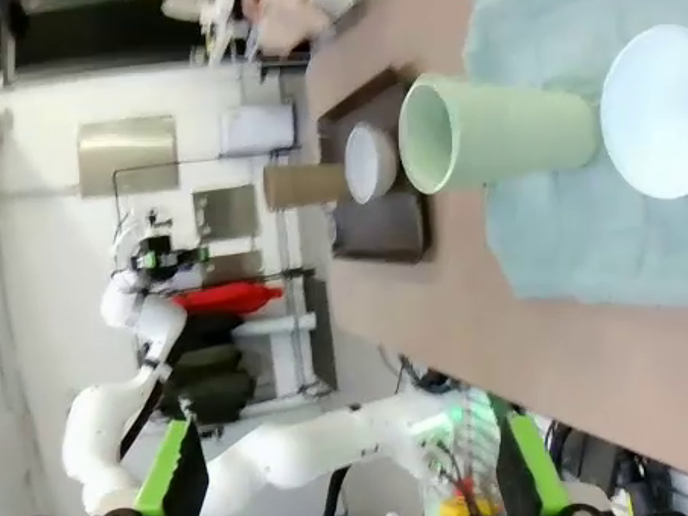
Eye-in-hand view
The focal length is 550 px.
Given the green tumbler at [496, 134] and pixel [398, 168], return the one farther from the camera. Pixel [398, 168].
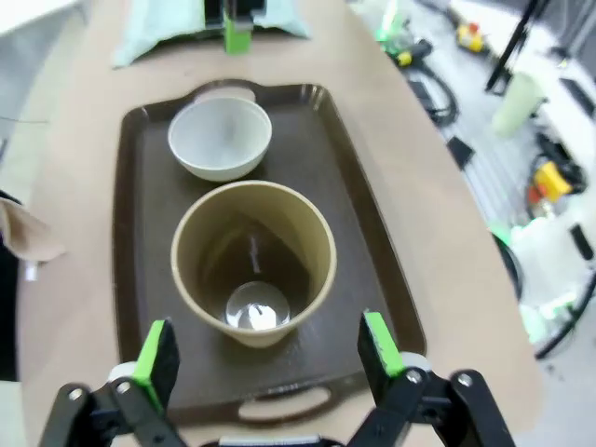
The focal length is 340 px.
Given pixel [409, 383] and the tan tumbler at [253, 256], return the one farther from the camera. The tan tumbler at [253, 256].
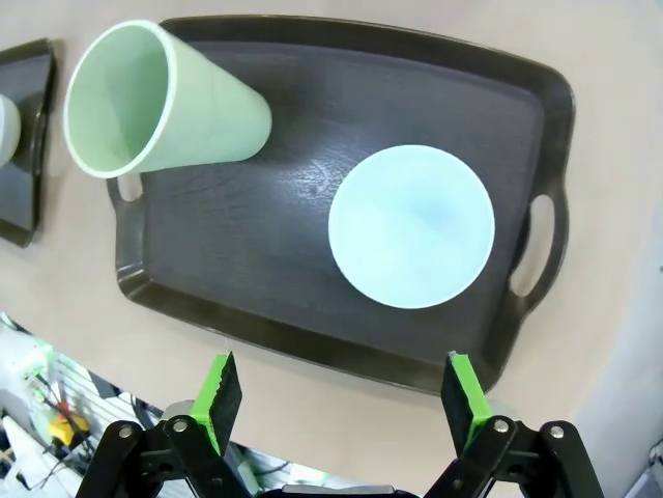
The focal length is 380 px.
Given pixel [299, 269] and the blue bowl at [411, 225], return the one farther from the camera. Pixel [299, 269].
